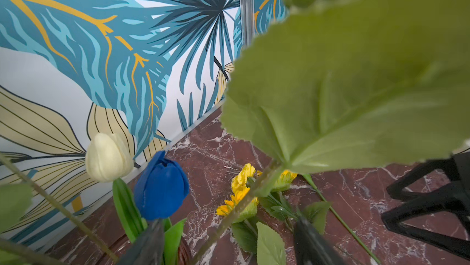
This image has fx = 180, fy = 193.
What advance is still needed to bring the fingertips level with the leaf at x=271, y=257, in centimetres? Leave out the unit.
11.7
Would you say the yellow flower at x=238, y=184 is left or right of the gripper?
right
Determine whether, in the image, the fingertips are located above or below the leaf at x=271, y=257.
Above.
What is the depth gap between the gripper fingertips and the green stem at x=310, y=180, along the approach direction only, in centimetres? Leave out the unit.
26.0
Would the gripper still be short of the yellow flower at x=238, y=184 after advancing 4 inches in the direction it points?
Yep.
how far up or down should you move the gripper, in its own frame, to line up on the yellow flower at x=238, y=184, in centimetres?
20.0 down
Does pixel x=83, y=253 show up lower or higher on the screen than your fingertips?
Lower.
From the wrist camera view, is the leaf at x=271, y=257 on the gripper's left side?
Nope.
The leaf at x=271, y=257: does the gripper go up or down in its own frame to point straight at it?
down
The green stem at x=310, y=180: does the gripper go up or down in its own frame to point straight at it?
down
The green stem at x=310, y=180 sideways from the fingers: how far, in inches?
7.5 to the right
